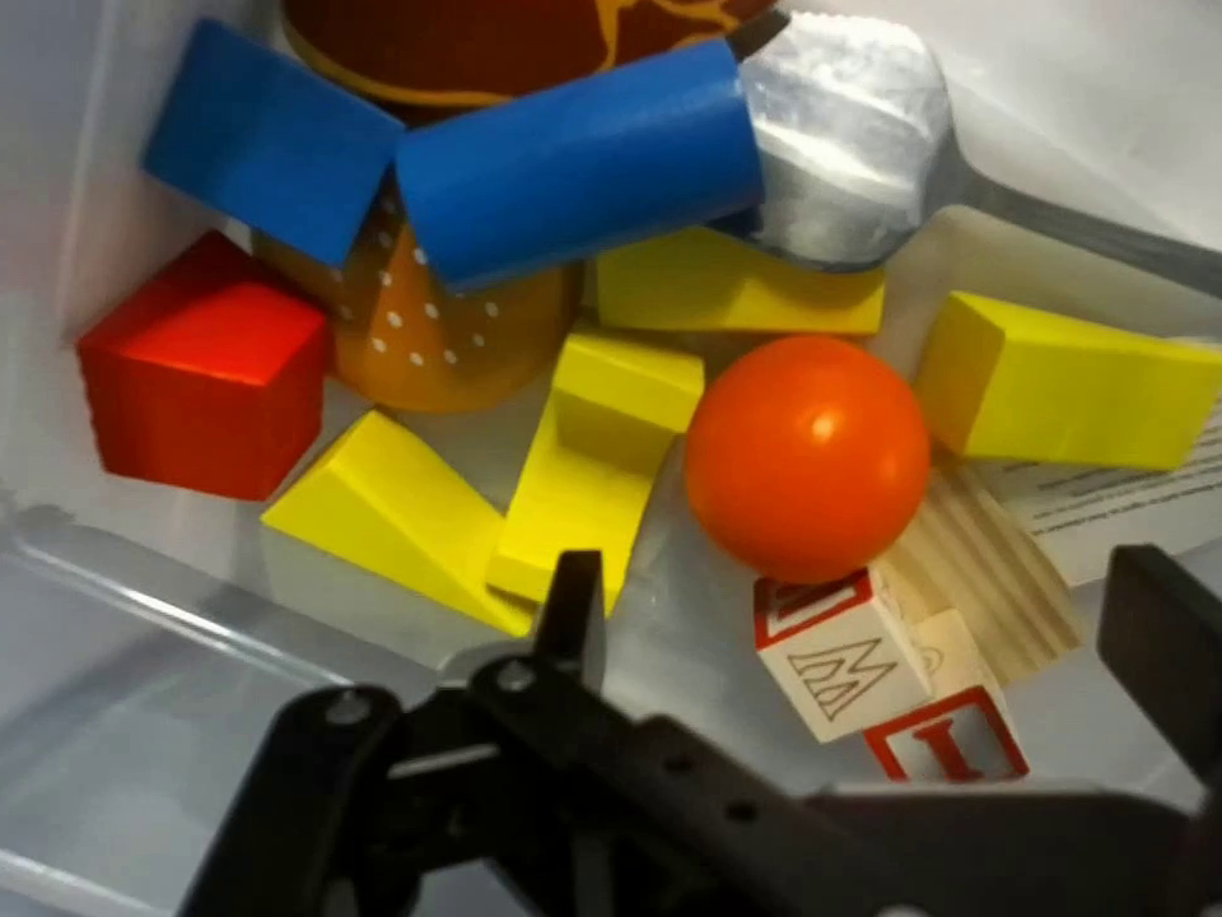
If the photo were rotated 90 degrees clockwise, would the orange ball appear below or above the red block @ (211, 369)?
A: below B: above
A

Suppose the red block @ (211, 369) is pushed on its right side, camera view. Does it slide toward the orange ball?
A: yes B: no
B

